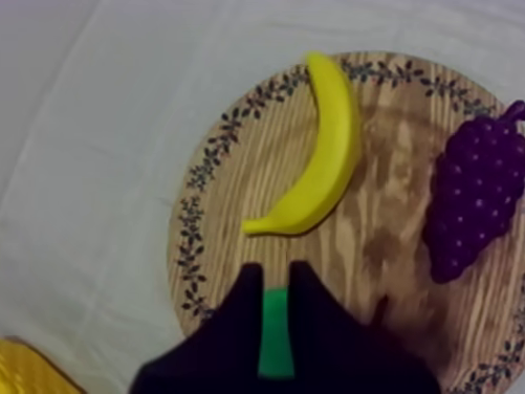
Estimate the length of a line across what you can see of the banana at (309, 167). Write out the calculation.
Actual size ≈ 13.6 cm
Endpoints: (284, 234), (344, 75)
Apparent size = √((344 - 284)² + (234 - 75)²) = 170 px
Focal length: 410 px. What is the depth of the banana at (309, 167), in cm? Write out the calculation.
Depth = focal length · actual size / apparent size = 410 · 13.6 / 170 = 32.8 cm
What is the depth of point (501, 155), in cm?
24.4
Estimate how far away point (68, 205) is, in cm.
39.6
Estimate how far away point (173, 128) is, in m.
0.380
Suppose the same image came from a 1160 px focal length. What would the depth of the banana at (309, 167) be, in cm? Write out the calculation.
Depth = focal length · actual size / apparent size = 1160 · 13.6 / 170 = 92.8 cm
